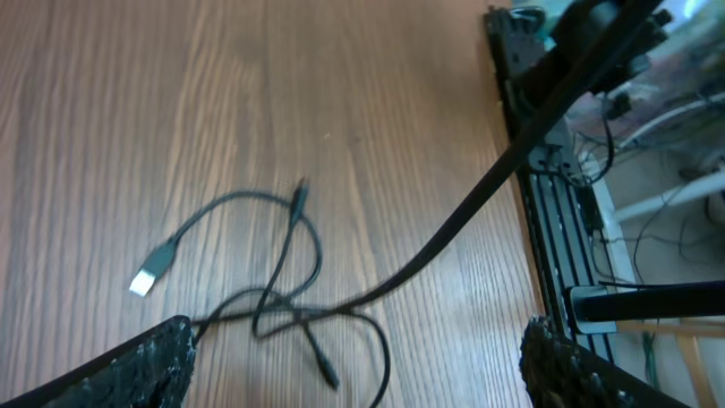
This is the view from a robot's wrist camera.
**Question:** Checking: how far is the surface at x=16, y=235 from my camera right now? Roughly is fine.
**Answer:** I'd say 272 millimetres.

**Question:** Tell me which of the surface at x=50, y=249 and the surface at x=232, y=137 is more distant from the lens.
**Answer:** The surface at x=232, y=137, by depth.

**Question:** Estimate the distance between the camera and the surface at x=312, y=52. Roughly is fine.
**Answer:** Roughly 405 millimetres.

**Question:** For the log: distance between the surface at x=16, y=235 and the surface at x=329, y=281? Roughly is fine.
**Answer:** About 239 millimetres.

